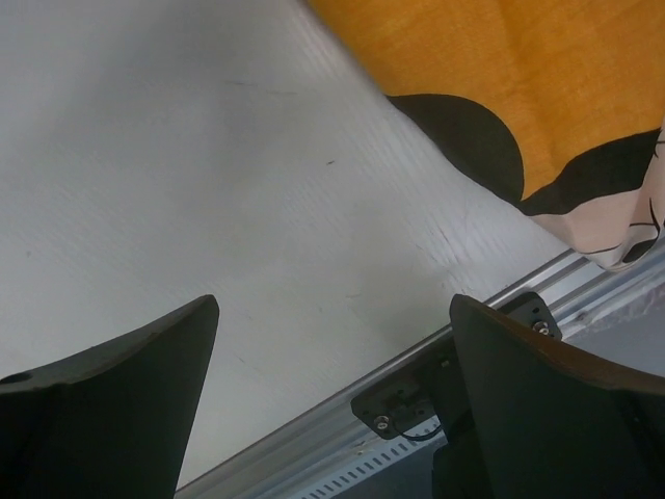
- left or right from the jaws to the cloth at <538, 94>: right
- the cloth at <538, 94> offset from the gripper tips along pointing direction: 13.2 cm
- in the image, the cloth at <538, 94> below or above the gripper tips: above
